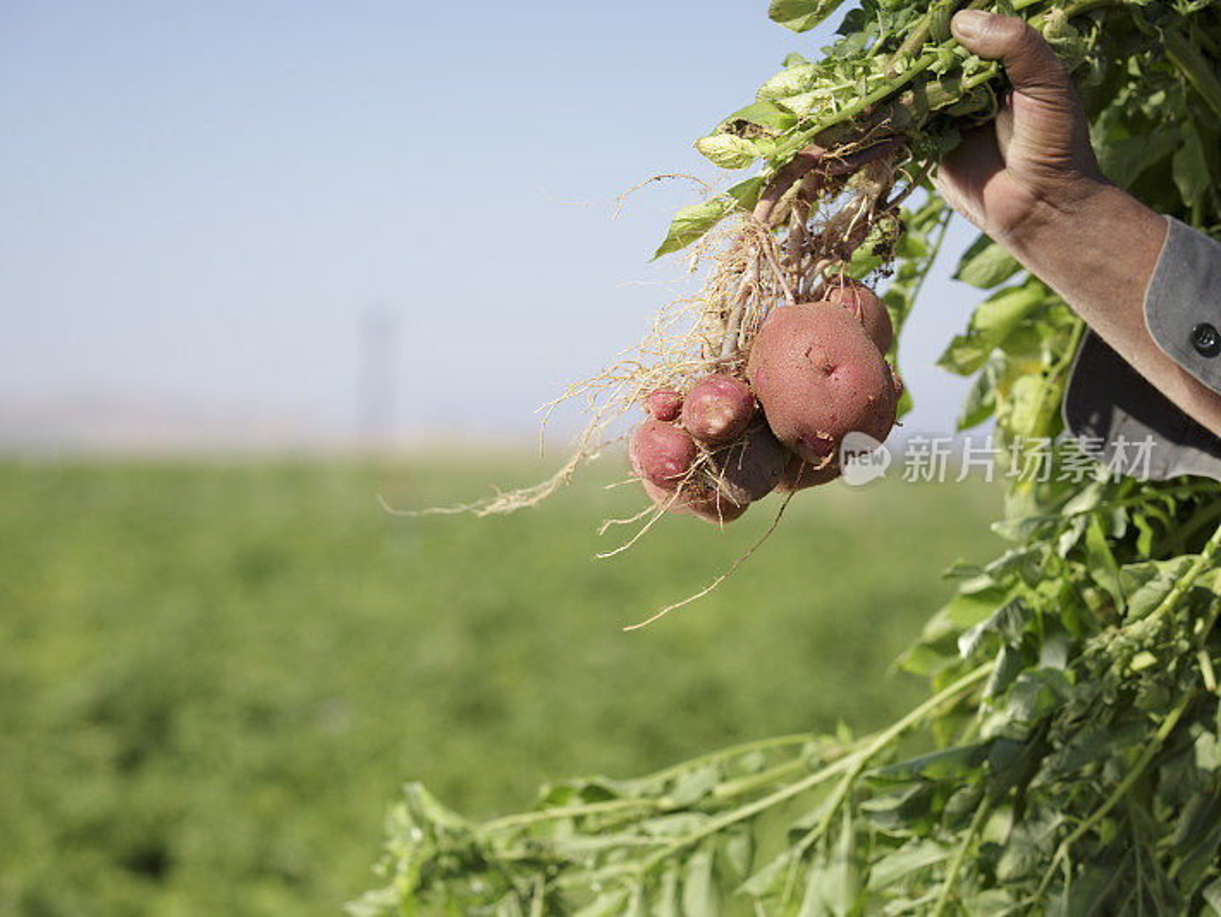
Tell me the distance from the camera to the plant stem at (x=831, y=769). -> 1.00m
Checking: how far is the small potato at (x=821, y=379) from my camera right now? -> 0.73m
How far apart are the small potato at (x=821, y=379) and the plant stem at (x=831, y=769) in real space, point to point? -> 0.34m
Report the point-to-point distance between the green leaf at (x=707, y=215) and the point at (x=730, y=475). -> 0.11m
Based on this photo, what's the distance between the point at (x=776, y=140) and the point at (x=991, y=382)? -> 0.38m
